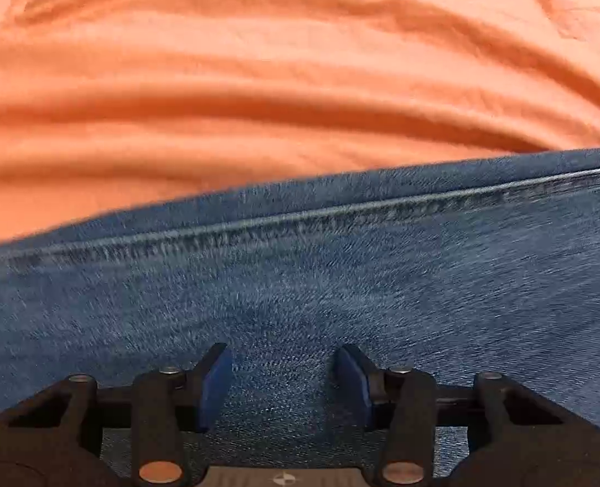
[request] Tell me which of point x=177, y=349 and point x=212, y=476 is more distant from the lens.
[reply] point x=177, y=349
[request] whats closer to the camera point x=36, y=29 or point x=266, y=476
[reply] point x=266, y=476
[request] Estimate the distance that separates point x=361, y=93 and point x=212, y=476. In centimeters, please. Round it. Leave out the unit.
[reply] 20
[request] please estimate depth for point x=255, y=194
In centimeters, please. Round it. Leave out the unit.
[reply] 16
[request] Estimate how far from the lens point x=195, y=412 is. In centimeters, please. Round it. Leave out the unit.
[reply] 9
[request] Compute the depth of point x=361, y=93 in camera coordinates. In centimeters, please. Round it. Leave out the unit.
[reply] 22
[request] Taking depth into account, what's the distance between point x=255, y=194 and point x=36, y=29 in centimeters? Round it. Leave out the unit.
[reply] 34
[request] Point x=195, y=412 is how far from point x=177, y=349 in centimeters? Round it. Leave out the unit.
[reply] 6
